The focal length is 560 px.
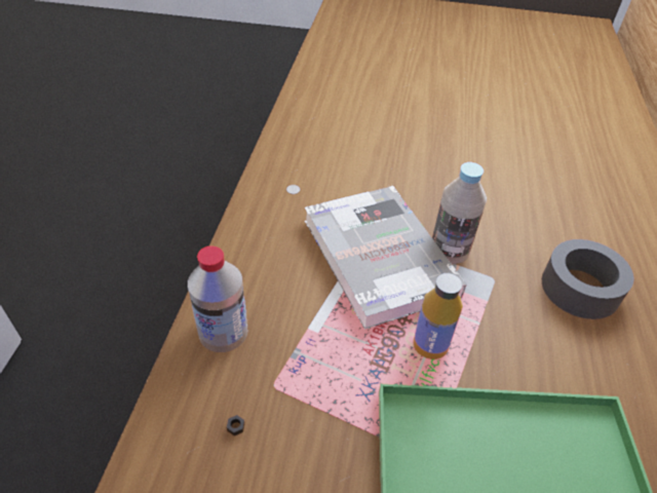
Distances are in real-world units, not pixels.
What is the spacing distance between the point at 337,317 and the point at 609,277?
0.411 metres

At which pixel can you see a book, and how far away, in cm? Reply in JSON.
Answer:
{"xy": [379, 254], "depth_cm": 82.9}

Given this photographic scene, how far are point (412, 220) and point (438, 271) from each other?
11.1 cm

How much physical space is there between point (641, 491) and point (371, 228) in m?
0.481

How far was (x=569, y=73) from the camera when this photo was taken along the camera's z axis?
1.307m

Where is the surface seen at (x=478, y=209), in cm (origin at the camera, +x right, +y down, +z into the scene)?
(21.3, -5.3, 78.7)

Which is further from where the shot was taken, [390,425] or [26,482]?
[26,482]

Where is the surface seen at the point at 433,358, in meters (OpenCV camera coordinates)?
(0.140, 0.149, 0.740)

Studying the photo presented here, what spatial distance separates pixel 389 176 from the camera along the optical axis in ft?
3.320

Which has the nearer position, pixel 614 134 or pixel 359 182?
pixel 359 182

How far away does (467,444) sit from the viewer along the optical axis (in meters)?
0.657

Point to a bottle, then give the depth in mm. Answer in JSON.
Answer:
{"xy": [218, 301], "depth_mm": 662}

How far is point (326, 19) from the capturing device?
1463mm

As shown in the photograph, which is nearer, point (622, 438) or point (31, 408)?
point (622, 438)

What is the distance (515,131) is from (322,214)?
491mm

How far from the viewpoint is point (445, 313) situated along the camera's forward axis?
0.674 metres

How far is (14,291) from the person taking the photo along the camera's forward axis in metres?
1.673

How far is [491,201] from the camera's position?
38.29 inches

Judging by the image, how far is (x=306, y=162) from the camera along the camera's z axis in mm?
1030
